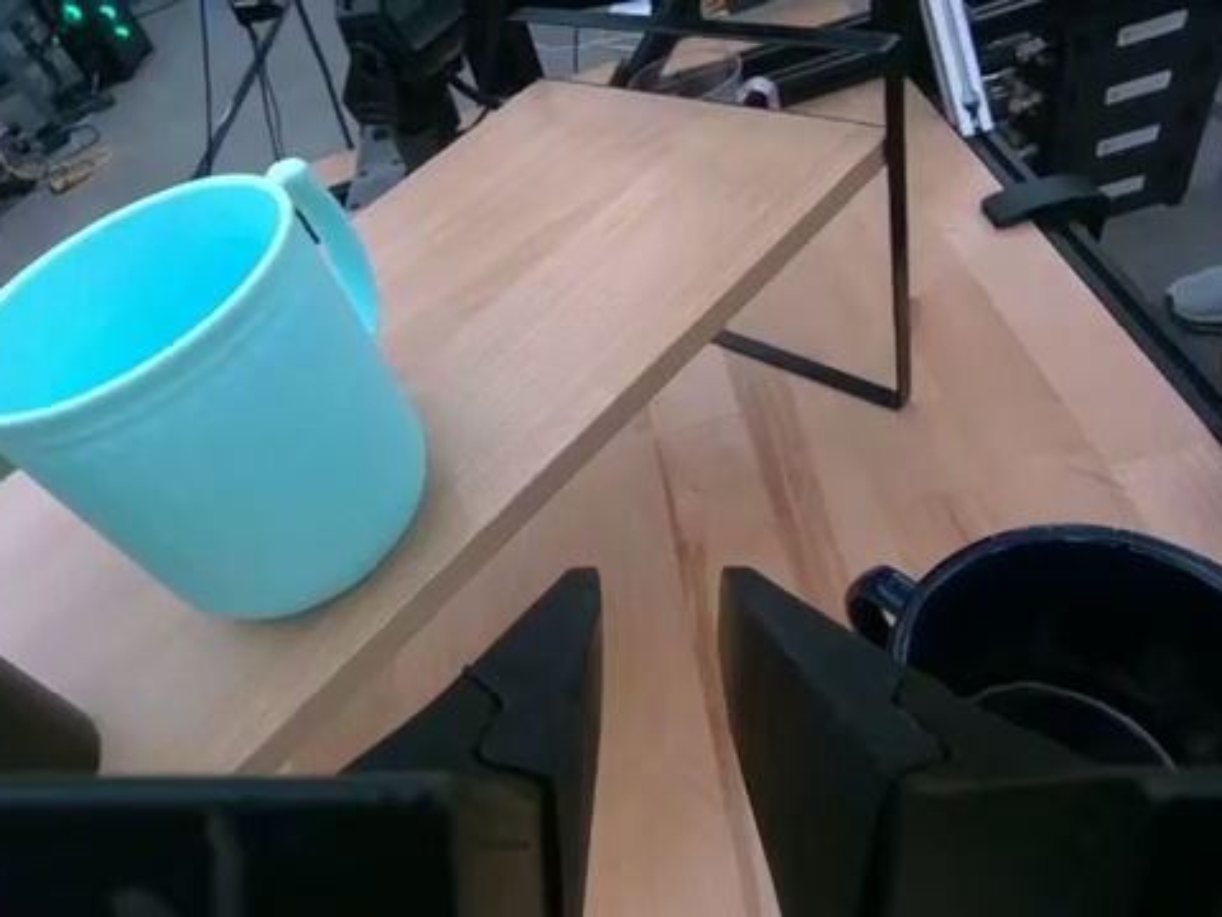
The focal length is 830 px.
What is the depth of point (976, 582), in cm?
25.0
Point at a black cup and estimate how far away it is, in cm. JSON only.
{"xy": [1080, 610], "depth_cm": 25.8}
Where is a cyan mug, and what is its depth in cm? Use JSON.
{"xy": [169, 373], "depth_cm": 15.8}
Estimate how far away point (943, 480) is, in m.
0.370
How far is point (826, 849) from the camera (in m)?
0.072
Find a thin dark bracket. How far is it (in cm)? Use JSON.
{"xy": [831, 39], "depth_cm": 28.4}
